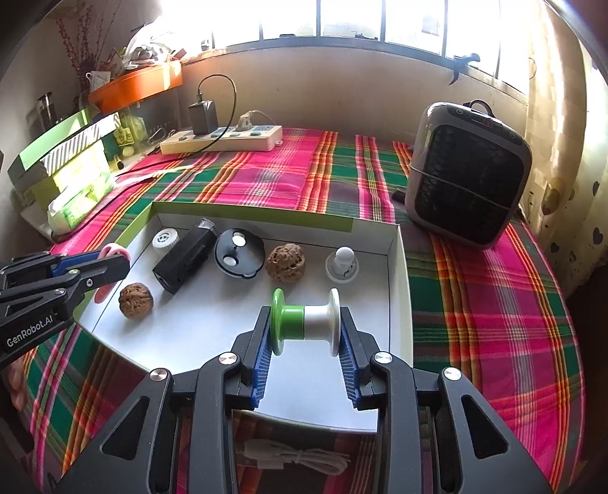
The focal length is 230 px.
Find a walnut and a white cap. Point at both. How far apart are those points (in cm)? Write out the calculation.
Walnut: at (284, 265), depth ≈ 16.0 cm
White cap: at (167, 237), depth ≈ 18.8 cm
Offset across the image ≈ 11.2 cm
Depth offset = 18.8 - 16.0 = 2.8 cm
Distance = √(offset across the image² + depth offset²) = √(11.2² + 2.8²) = 11.5 cm
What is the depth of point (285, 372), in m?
0.13
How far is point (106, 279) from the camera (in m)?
0.11
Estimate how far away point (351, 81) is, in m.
0.39
